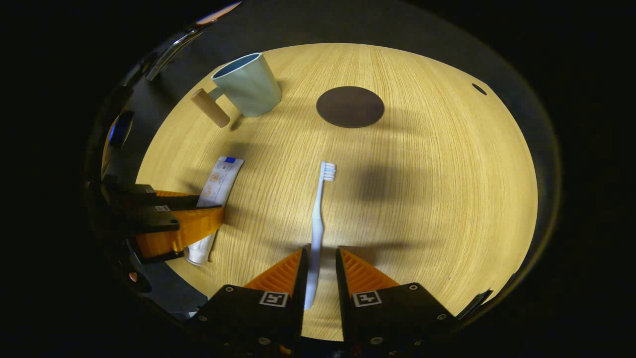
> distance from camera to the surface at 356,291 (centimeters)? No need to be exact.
8 cm.
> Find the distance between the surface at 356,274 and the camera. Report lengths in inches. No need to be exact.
4 in.
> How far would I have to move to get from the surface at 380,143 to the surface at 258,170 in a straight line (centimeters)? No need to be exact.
16 cm.
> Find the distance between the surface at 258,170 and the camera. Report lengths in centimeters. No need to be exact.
20 cm.
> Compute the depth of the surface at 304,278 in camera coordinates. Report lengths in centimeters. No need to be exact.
11 cm.
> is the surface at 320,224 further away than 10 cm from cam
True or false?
True.
